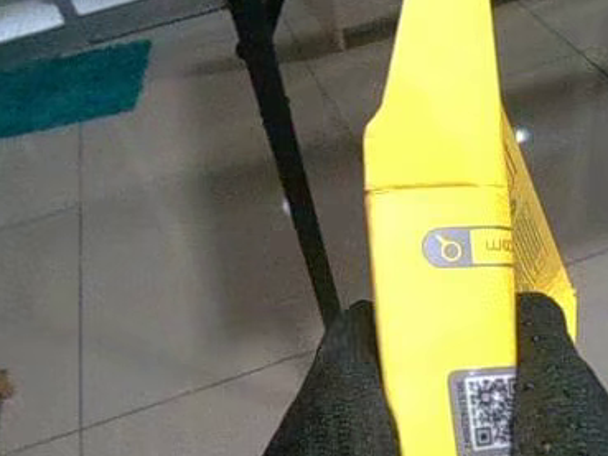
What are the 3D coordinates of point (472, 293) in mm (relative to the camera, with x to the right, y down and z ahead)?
(19, 7, 74)

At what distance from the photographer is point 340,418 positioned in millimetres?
67

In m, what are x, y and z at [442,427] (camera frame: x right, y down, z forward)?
(0.014, 0.021, 0.067)

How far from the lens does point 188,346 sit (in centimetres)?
106.7

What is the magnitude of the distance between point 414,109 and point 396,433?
0.04m

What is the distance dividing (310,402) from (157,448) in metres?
0.95

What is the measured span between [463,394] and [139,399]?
1009mm

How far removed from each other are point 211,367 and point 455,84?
38.32 inches

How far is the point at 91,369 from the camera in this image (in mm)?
1073

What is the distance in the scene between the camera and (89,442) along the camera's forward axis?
0.98 meters

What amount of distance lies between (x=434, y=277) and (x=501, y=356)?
0.039 feet

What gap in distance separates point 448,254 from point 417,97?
24 mm

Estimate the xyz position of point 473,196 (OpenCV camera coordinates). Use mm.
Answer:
(21, -4, 81)

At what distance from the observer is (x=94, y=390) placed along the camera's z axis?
1042mm

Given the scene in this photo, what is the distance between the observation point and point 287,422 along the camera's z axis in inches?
2.74

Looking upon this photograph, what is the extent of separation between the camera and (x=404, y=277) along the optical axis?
76 mm

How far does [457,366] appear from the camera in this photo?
0.07 m

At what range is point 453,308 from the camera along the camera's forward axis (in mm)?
74
